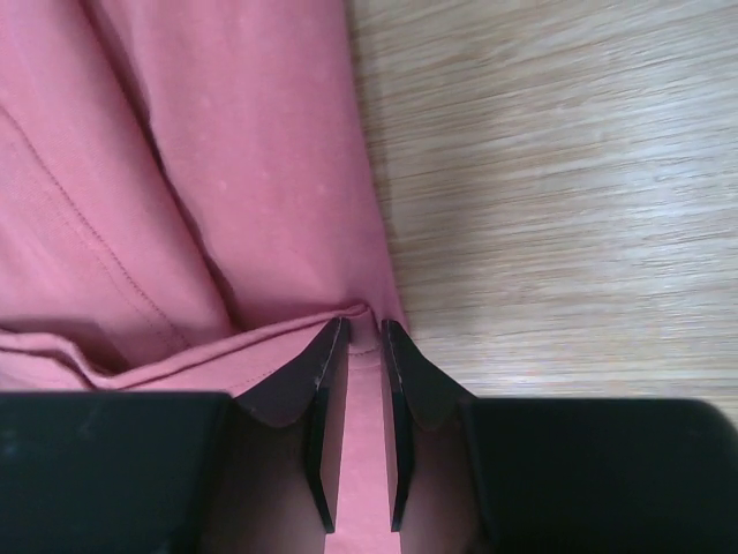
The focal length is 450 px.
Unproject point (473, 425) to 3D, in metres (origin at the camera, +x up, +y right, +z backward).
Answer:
(-0.013, 0.009, -0.038)

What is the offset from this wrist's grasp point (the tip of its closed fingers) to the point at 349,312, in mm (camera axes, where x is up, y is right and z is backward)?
(6, -4, 1)

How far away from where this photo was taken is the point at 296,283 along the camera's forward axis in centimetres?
15.0

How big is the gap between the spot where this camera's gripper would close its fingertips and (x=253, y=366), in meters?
0.04

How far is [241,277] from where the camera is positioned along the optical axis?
154 mm

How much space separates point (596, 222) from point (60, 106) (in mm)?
157

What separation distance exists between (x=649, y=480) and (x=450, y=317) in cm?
11.8

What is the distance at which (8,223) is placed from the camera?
0.16 meters

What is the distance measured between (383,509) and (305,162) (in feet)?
0.49

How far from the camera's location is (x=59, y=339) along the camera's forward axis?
0.18 m

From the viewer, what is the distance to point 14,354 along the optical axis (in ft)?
0.64

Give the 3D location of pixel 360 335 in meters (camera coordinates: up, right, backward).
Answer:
(-0.020, -0.003, -0.152)

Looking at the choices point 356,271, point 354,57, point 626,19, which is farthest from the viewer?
point 356,271

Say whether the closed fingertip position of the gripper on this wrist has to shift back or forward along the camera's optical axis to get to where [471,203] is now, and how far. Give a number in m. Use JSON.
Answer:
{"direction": "back", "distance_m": 0.020}

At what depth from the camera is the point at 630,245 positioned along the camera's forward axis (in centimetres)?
12.2

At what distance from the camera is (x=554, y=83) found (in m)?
0.11

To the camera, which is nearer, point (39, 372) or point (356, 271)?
point (356, 271)

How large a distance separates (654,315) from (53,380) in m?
0.23

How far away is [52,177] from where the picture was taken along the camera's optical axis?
14.6 cm

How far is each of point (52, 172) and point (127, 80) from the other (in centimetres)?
4.1

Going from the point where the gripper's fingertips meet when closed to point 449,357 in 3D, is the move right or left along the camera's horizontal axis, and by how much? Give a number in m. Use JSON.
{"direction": "right", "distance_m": 0.030}

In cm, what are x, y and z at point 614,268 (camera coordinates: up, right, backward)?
(0.2, 6.9, -12.6)

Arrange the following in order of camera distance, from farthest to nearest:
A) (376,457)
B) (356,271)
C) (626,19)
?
(376,457) > (356,271) > (626,19)

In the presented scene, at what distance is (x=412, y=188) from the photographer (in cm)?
13.2

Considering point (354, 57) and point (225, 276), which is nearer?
point (354, 57)

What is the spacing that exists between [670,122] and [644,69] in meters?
0.01

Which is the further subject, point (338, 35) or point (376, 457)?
point (376, 457)
